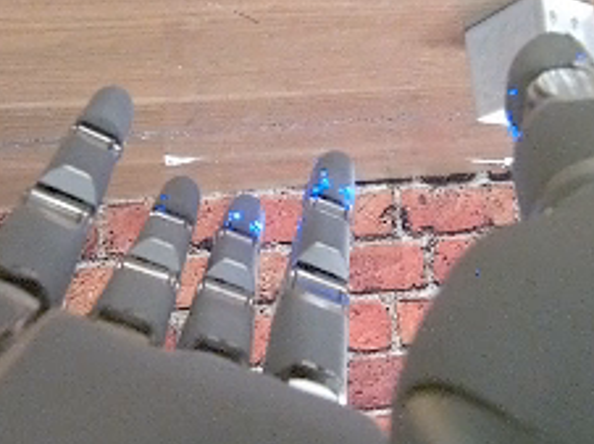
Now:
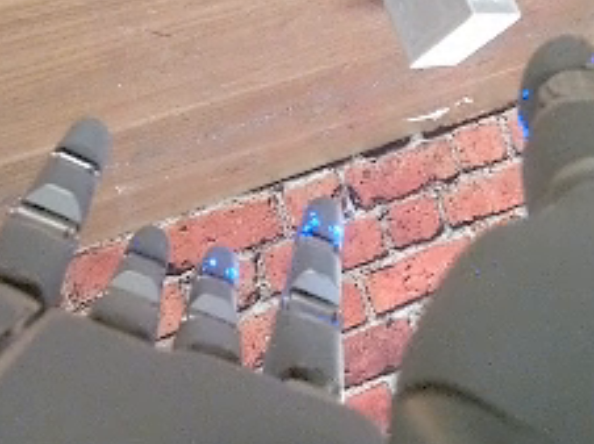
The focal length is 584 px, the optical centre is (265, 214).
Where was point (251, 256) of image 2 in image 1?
[287, 251]
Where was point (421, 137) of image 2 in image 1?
[486, 178]
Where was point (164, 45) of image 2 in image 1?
[248, 30]
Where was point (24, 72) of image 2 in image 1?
[103, 24]
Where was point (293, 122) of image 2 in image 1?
[361, 132]
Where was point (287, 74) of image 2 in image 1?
[367, 86]
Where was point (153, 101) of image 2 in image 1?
[225, 80]
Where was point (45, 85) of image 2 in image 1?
[121, 41]
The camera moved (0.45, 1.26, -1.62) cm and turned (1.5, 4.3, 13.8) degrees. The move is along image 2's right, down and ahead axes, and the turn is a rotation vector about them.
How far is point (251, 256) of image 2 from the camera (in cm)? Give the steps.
Same point in image 1: (287, 251)
Lens distortion: small
With the camera's turn undone = (287, 251) rotated by (-1.5, -4.3, -13.8) degrees = (254, 265)
Parallax in y = 265 - 256 = 9 px, too small to triangulate
Depth ≈ 77.6 cm
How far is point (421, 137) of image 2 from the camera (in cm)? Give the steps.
Same point in image 1: (486, 178)
Lens distortion: small, but non-square pixels can throw off triangulation
Depth ≈ 87.2 cm
